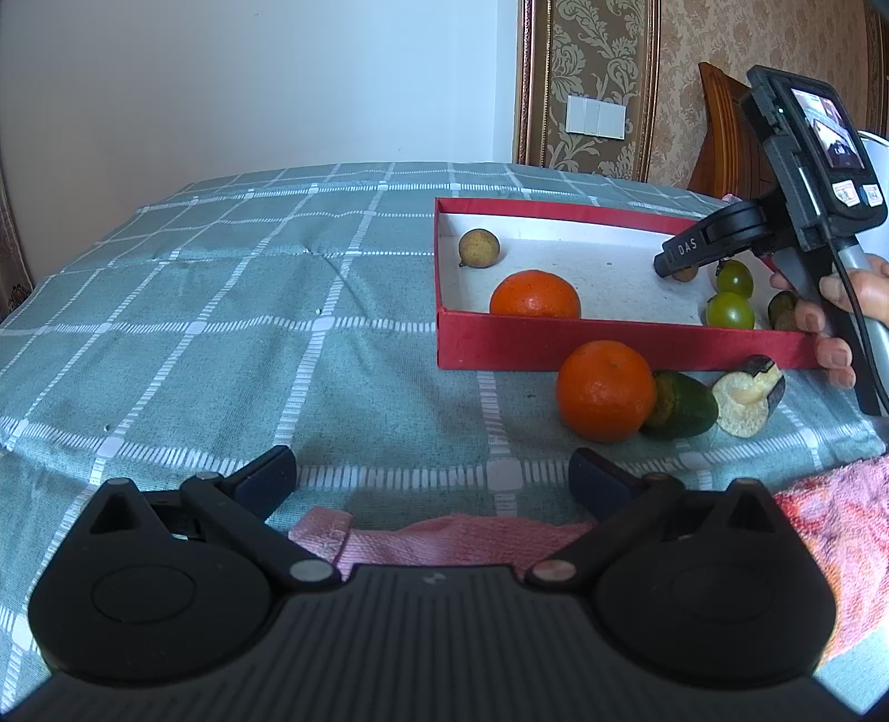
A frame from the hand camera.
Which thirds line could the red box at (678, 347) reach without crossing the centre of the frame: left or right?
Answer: right
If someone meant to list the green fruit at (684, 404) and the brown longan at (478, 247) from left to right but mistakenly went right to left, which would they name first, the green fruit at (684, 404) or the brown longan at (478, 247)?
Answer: the green fruit
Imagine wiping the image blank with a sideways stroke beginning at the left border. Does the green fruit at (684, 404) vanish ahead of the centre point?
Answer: no
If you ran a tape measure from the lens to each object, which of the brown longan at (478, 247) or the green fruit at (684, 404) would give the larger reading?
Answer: the brown longan
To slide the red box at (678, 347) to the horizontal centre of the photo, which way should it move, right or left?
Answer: left
